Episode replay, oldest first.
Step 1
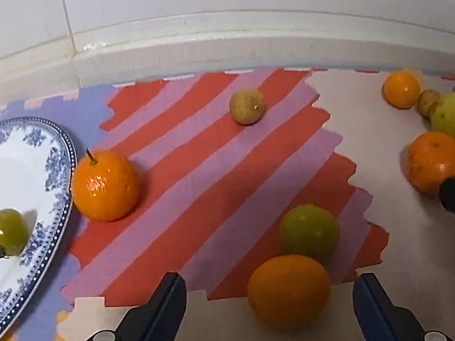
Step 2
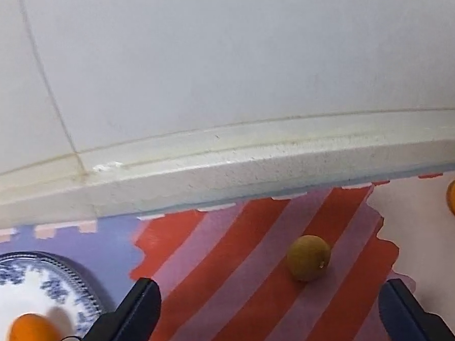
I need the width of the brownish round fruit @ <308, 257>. ~1.0 inches
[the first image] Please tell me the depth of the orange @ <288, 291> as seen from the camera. ~4.8 inches
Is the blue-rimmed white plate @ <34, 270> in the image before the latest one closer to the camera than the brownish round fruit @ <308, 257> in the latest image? yes
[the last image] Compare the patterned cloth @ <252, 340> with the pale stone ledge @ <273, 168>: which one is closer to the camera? the patterned cloth
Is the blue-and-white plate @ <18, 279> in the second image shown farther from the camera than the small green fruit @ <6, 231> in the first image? yes
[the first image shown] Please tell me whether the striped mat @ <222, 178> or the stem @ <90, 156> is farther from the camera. the striped mat
